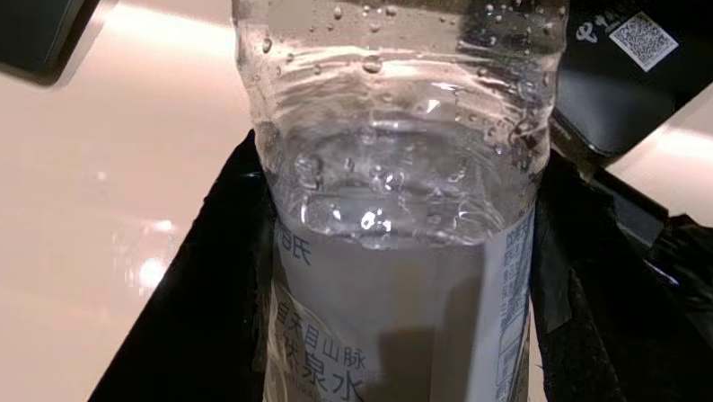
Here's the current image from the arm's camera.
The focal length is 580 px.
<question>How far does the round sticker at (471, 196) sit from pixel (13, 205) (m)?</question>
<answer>Round sticker not found</answer>
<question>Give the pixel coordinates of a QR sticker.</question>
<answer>(645, 40)</answer>
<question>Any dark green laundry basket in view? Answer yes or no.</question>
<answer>No</answer>
